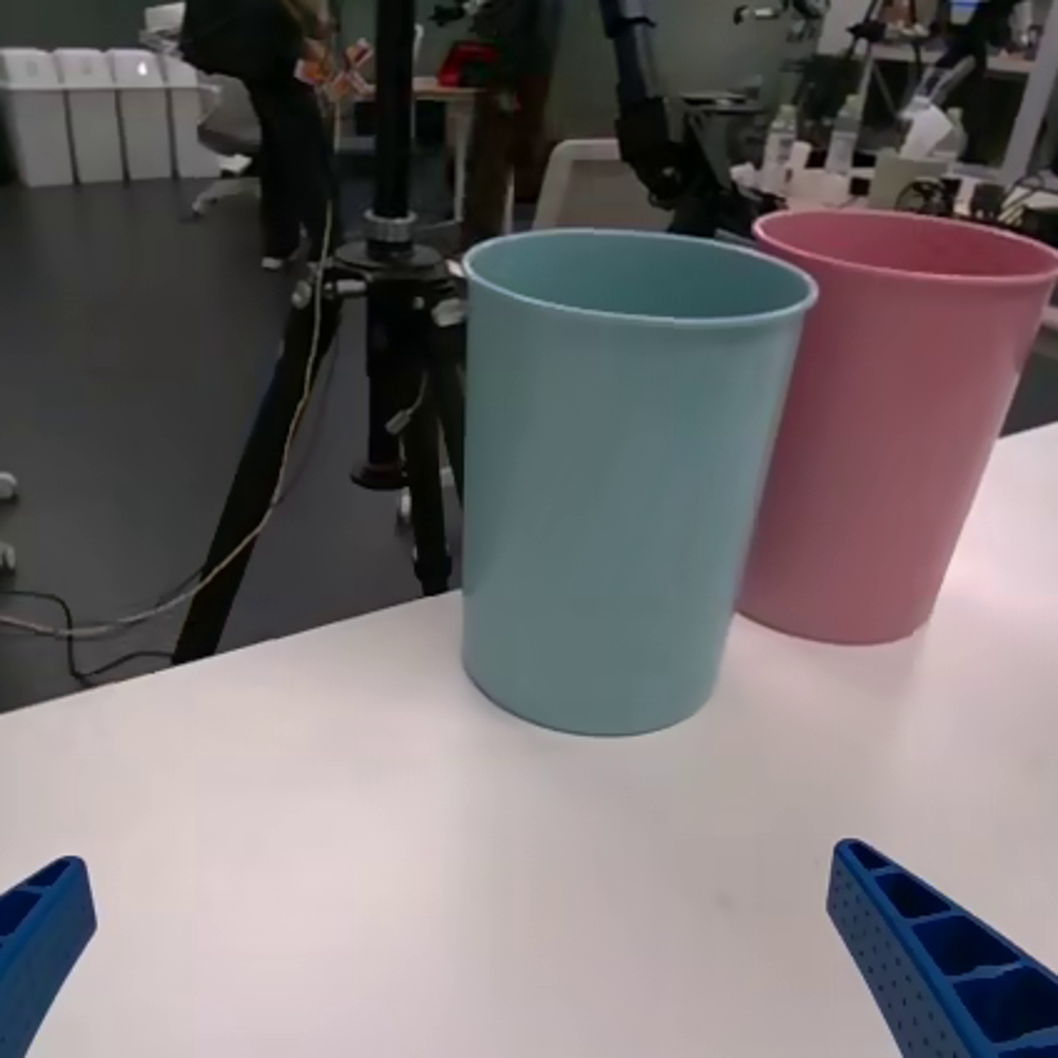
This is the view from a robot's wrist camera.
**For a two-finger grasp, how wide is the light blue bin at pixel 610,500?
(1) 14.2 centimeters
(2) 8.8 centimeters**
1

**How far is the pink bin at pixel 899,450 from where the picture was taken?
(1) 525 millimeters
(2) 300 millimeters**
1

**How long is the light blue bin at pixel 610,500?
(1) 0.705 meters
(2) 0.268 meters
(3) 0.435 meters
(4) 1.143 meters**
2

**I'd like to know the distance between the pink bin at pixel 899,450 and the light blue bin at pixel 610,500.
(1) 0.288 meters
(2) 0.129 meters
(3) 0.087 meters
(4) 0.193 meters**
4

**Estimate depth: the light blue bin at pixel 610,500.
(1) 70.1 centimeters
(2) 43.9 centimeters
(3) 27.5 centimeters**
2

